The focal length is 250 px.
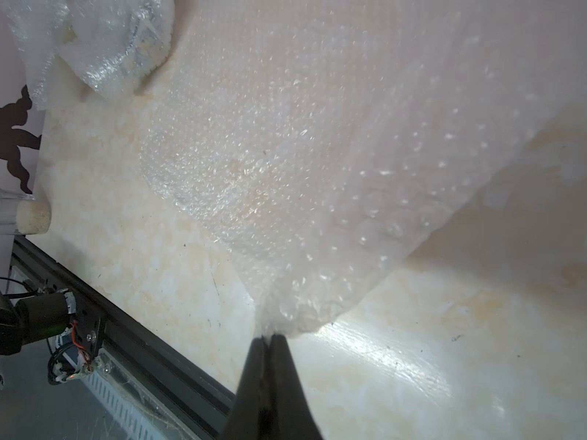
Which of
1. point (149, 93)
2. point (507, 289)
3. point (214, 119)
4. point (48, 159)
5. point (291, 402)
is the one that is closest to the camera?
point (291, 402)

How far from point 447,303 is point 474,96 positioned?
14.1 cm

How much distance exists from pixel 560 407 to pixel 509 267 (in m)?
0.078

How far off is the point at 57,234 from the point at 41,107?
0.717 ft

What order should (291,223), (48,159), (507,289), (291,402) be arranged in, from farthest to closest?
(48,159) → (291,223) → (507,289) → (291,402)

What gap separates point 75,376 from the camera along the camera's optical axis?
0.351m

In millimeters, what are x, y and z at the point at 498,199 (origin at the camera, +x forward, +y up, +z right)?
(181, 13, 138)

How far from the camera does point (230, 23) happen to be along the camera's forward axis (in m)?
0.288

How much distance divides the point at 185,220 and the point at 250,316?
0.137 metres

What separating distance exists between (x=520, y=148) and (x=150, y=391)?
1.443 feet

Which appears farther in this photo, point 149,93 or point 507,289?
point 149,93

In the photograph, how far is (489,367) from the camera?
179 millimetres

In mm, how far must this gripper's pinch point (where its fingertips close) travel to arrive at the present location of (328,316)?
136

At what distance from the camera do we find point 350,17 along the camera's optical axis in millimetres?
229

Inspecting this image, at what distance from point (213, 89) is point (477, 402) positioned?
361 mm

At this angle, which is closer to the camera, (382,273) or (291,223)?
(382,273)

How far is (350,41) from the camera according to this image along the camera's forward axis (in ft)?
0.747

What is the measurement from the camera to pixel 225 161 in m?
0.279

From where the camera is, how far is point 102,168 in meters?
0.389

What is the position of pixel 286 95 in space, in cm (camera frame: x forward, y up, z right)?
(25.0, 11.9, -0.8)

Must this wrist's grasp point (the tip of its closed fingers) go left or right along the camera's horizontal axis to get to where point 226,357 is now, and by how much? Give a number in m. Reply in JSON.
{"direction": "left", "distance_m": 0.066}

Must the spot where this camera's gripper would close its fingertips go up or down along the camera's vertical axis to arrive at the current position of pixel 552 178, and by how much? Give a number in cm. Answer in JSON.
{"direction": "up", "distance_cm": 7.3}

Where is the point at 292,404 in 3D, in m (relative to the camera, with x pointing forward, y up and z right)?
(0.064, -0.044, -0.001)

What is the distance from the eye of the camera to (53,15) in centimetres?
33.8

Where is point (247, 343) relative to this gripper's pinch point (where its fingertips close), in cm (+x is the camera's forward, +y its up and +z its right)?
(16.0, -7.1, -4.1)

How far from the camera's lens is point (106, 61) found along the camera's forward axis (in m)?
0.275
